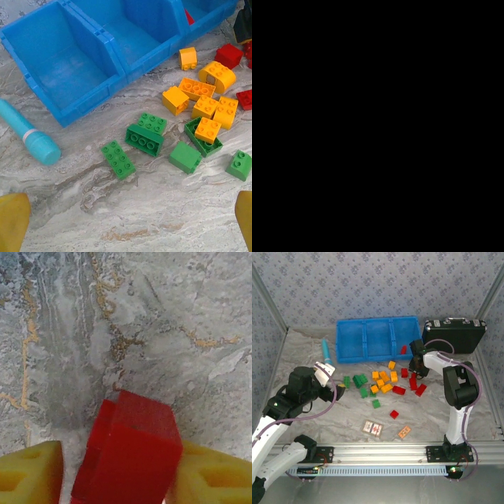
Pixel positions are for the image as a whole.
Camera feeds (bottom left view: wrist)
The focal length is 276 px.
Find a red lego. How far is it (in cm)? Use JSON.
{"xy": [129, 441], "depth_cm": 7.1}
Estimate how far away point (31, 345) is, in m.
0.102
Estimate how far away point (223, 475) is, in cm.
7.1
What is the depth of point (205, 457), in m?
0.076
